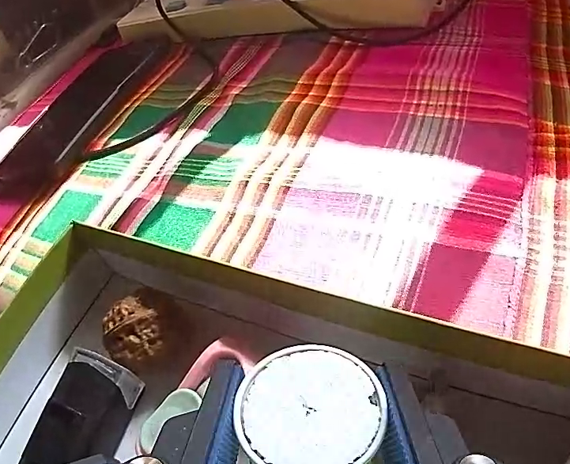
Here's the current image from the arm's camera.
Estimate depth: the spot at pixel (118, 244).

17.4 centimetres.

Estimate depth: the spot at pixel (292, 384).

10.5 centimetres.

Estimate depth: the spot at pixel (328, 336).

14.5 centimetres.

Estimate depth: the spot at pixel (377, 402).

10.1 centimetres.

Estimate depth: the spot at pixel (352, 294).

16.8 centimetres.

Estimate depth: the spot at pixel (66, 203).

25.8 centimetres.

